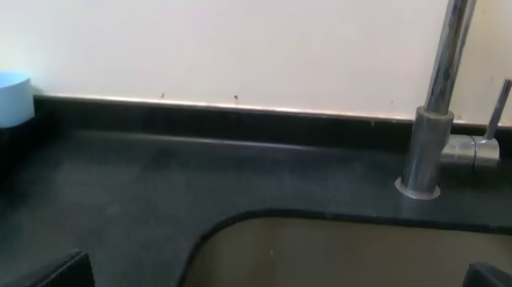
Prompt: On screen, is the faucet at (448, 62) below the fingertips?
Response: no

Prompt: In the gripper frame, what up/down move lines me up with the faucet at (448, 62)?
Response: 0.025 m down

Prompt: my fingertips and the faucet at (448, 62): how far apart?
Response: 0.320 m

